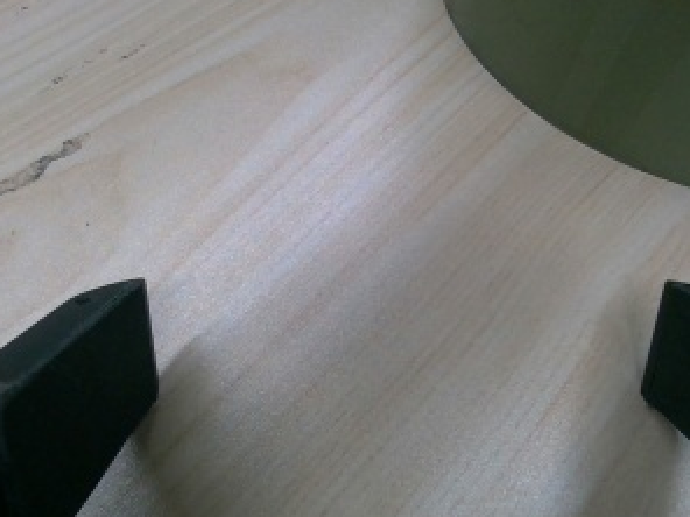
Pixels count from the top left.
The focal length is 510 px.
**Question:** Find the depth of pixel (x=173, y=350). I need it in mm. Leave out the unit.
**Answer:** 100

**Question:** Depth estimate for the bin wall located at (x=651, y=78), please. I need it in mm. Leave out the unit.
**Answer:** 101

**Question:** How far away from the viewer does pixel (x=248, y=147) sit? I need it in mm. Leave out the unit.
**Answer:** 123

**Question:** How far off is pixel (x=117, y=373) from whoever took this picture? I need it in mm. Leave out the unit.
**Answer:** 74

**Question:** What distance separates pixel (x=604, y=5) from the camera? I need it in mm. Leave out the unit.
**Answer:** 97

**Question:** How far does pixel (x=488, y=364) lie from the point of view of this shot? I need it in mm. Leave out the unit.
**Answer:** 98

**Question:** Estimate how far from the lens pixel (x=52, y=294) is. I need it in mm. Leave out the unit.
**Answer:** 106

